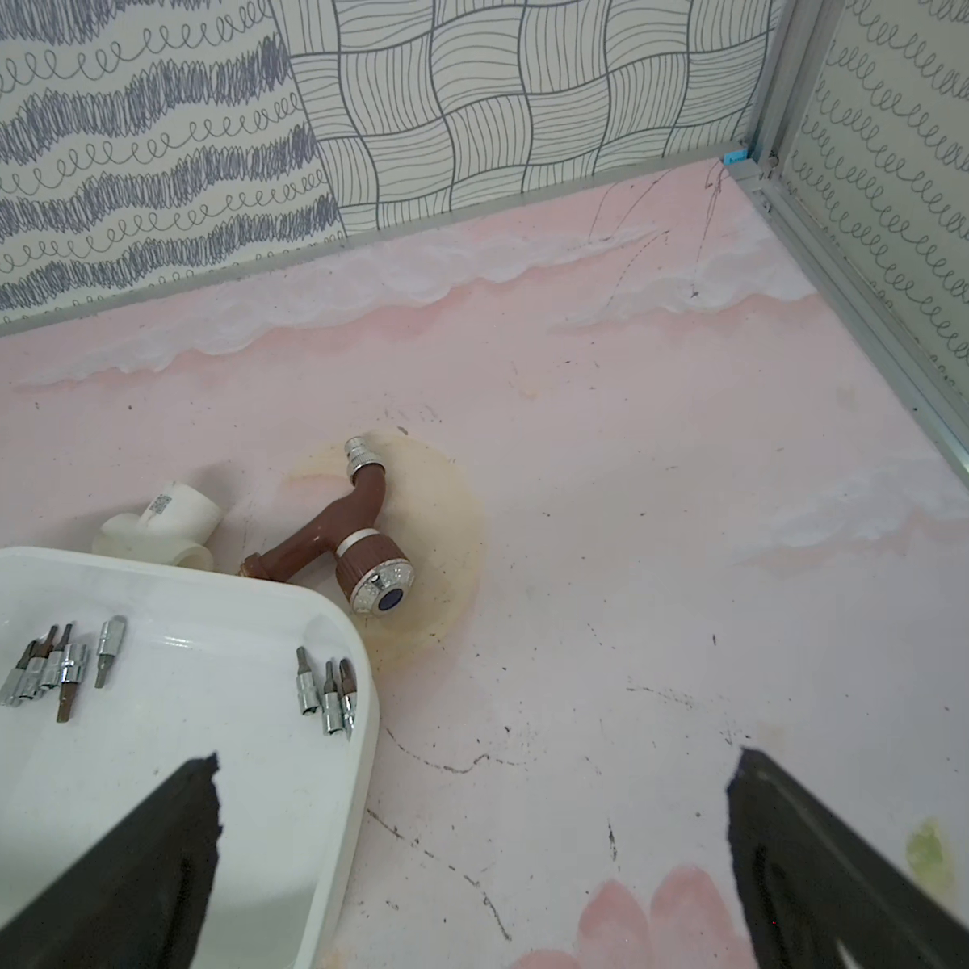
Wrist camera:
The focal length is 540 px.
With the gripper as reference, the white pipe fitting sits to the left.
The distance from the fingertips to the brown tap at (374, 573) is 19 cm.
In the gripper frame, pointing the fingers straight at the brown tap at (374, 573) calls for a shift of 5 cm to the left and 8 cm down.
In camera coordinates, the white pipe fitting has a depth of 31 cm.
